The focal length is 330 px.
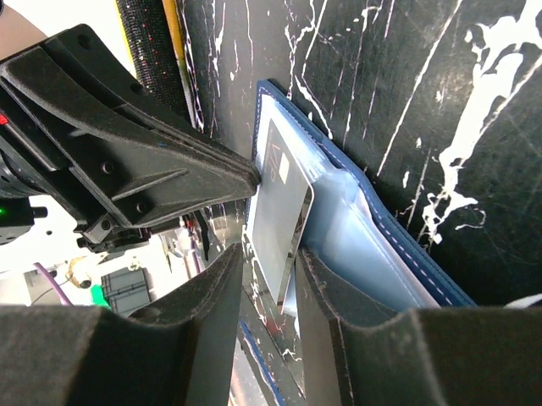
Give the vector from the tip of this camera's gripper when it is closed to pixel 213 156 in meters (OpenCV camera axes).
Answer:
(-0.027, -0.045, 0.017)

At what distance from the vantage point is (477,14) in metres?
0.068

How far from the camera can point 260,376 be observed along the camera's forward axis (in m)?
0.365

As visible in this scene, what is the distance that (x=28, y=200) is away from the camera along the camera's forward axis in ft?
0.862

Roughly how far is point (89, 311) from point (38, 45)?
17.7 cm

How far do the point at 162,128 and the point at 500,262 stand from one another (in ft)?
0.497

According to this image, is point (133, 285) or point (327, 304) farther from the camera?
point (133, 285)

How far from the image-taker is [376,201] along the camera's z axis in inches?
4.19

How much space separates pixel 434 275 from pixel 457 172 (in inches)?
1.13

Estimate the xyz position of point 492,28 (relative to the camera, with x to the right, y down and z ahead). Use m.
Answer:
(0.045, -0.036, 0.066)

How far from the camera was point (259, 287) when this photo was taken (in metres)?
0.273

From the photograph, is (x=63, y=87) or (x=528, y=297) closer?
(x=528, y=297)

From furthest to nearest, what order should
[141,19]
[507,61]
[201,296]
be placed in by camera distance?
1. [141,19]
2. [201,296]
3. [507,61]

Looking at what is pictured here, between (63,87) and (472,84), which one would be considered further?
(63,87)

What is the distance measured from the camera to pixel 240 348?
1.415 feet

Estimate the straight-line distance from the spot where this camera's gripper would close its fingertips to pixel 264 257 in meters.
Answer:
0.036

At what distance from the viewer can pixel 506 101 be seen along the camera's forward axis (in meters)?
0.067

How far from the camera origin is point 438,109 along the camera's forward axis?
0.082 metres

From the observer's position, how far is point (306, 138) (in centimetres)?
13.0

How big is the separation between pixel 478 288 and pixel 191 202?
14.3 cm

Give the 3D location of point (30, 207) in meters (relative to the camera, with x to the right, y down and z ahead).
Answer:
(-0.192, 0.001, 0.261)

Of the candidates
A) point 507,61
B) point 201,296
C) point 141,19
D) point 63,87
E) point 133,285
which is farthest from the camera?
point 133,285

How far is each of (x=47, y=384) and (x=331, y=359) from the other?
0.045 metres

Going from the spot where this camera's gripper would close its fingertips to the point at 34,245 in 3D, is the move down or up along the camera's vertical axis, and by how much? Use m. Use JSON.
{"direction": "down", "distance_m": 0.030}

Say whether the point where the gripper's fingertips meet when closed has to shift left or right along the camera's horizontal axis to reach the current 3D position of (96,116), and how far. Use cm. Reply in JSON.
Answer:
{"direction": "left", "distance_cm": 8.0}

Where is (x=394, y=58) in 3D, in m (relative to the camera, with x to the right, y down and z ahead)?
(0.034, -0.040, 0.090)

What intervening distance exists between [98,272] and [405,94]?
1.628 m
